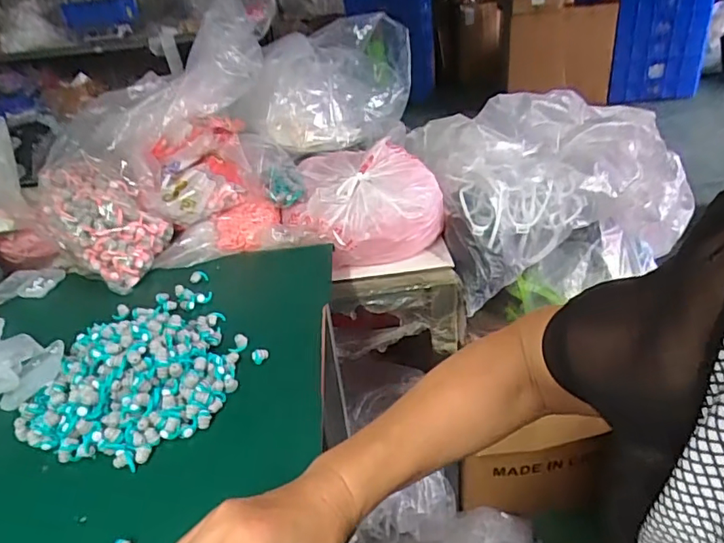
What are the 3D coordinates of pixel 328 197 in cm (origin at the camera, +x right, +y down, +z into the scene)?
(-4.9, -10.8, 76.3)

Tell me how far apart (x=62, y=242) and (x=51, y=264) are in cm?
11.8

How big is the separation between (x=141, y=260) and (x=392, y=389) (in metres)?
0.52

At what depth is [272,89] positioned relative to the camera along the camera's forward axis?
946mm

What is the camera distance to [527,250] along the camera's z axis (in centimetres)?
83.0

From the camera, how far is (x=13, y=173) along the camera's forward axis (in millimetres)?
723

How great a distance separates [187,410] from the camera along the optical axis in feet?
1.44

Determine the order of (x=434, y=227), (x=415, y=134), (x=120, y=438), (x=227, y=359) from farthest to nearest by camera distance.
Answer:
(x=415, y=134), (x=434, y=227), (x=227, y=359), (x=120, y=438)

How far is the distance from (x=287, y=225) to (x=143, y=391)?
380mm

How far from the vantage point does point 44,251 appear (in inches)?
29.71

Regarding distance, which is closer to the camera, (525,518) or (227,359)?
(227,359)

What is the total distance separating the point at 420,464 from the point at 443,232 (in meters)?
0.53

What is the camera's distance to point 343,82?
3.462 feet

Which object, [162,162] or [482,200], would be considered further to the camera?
[482,200]

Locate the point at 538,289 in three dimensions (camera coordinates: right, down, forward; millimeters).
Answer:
(295, 31, 872)

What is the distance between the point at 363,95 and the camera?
1.09 meters

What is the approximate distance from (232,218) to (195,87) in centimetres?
19.1

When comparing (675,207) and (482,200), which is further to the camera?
(675,207)

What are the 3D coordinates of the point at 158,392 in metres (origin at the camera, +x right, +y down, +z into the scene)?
(-0.173, 0.103, 0.446)

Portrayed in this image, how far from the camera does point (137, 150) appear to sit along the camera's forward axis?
687 mm

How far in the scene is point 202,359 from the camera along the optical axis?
1.576 feet

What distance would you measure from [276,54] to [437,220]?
19.59 inches

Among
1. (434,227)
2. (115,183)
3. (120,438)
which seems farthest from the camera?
(434,227)
